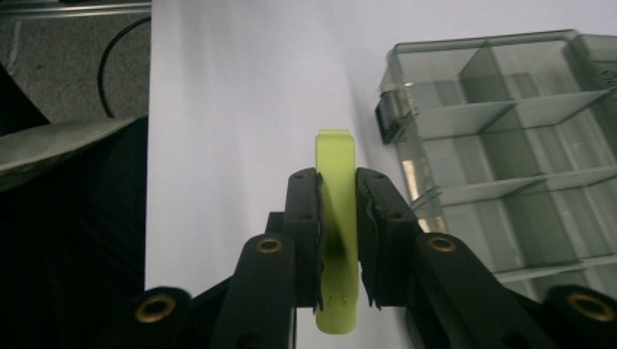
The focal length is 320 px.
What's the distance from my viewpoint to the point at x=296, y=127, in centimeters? About 22.2 cm.
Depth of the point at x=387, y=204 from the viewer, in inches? About 3.0 in.
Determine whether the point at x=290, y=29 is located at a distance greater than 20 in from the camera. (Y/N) N.
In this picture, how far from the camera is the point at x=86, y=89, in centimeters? About 95.6 cm.
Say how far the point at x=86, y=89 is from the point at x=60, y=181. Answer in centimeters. About 84.2 cm.
